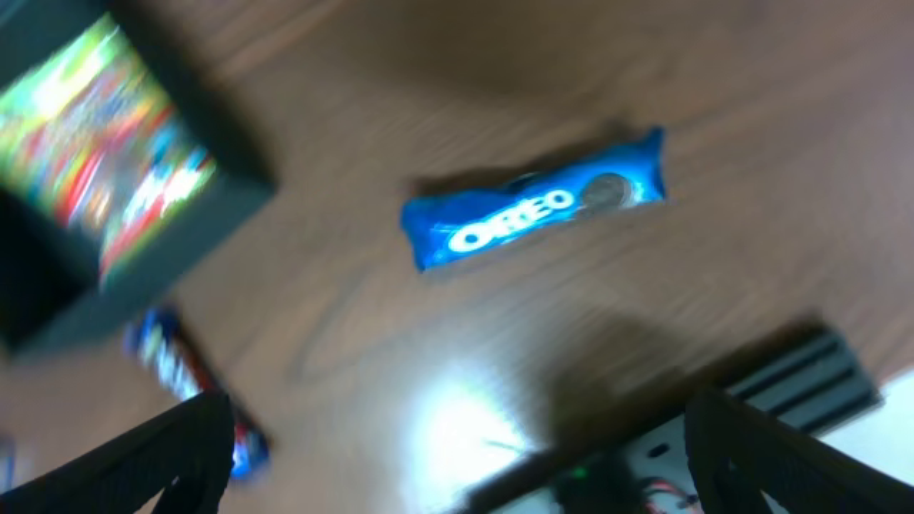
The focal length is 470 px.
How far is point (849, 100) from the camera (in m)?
0.324
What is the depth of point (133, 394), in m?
0.383
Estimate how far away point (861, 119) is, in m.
0.323
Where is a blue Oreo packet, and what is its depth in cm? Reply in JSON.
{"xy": [461, 223], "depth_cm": 31.2}
